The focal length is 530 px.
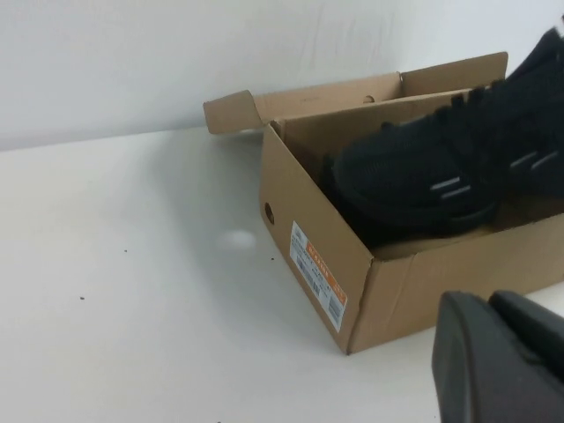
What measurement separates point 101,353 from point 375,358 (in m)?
0.246

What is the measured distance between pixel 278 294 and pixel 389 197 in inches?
5.94

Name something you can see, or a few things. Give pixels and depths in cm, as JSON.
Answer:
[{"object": "label", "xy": [318, 277], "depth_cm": 50.3}, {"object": "shoe", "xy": [414, 177], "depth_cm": 47.2}, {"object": "box", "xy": [308, 229], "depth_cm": 50.3}]

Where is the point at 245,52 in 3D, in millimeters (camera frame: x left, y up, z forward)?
(45, 233, 730)

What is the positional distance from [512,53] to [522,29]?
4.2 centimetres

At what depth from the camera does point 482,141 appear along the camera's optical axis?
0.439 m

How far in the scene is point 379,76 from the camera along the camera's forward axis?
817 millimetres

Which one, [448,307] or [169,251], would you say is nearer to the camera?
[448,307]

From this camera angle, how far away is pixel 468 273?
47.6 cm

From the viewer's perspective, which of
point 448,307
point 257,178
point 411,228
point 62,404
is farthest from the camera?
point 257,178

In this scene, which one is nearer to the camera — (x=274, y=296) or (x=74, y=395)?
(x=74, y=395)

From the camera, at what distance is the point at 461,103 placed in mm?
461

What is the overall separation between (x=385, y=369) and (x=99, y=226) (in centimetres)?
34.2

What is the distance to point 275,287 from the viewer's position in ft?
1.803

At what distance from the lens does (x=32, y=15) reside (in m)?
0.599

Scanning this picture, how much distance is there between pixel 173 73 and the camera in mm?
714

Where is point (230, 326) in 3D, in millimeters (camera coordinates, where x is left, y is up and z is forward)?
(46, -98, 509)

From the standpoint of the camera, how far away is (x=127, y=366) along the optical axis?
0.467 m
